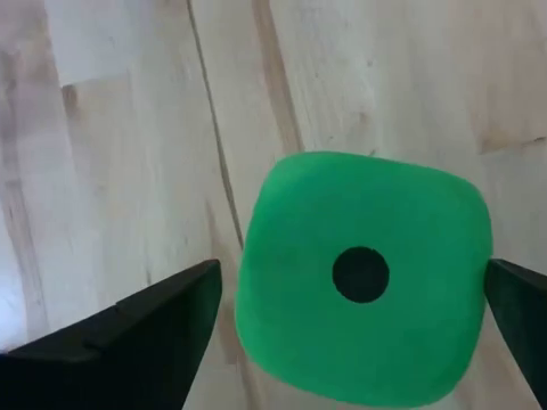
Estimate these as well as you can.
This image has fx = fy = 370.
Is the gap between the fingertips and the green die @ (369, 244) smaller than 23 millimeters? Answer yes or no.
yes
